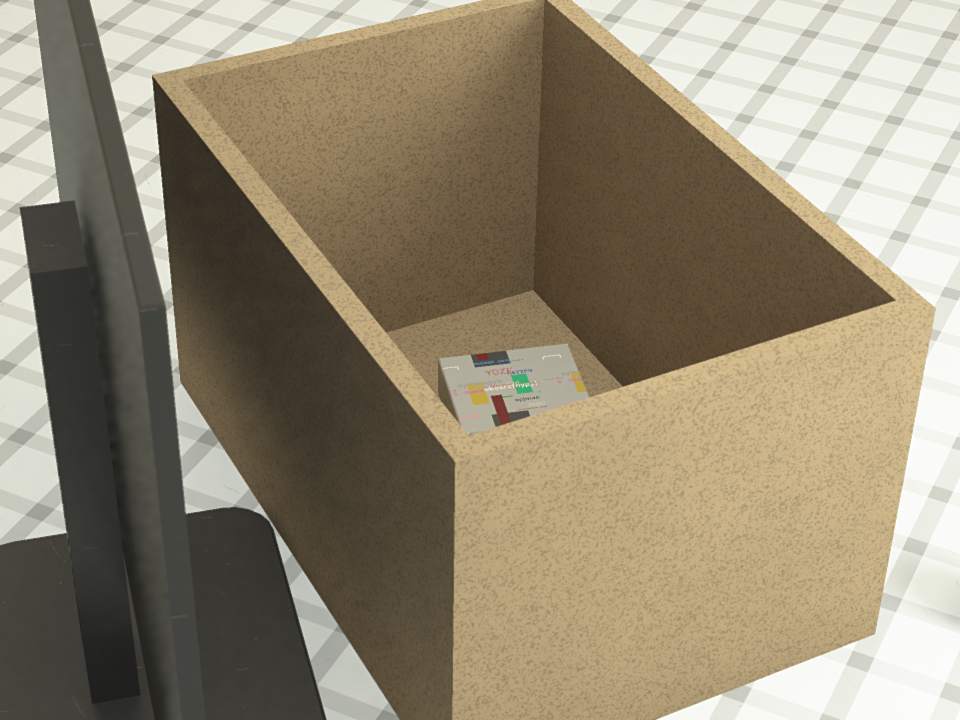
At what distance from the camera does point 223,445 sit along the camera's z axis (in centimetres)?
122.5

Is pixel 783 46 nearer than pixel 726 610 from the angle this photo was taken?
No

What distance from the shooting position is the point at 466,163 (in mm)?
1272

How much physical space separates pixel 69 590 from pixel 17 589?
0.094 ft

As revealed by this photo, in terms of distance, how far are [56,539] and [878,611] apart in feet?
1.508

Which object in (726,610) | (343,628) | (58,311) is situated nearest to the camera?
(58,311)

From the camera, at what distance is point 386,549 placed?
0.997 meters

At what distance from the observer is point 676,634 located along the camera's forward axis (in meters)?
1.023

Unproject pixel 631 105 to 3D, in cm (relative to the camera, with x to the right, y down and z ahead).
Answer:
(8.7, -14.7, 116.7)

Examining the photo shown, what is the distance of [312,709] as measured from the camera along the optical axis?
3.428 feet

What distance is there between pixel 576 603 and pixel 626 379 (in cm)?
31.9

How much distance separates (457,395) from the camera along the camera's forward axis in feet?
4.010

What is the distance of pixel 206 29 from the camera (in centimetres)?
165.3

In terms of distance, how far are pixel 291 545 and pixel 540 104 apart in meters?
0.328

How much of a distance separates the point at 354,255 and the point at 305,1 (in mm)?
489

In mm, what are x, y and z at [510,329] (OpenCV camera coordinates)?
(20, -20, 1324)

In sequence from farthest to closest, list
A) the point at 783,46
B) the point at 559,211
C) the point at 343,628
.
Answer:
the point at 783,46, the point at 559,211, the point at 343,628

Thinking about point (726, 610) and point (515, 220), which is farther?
point (515, 220)

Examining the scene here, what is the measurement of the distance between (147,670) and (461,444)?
189mm

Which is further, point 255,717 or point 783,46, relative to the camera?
point 783,46

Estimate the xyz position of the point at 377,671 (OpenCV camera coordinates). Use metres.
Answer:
(-0.054, 0.164, 1.066)

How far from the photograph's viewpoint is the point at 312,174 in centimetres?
122.0

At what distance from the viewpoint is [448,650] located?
95.4cm
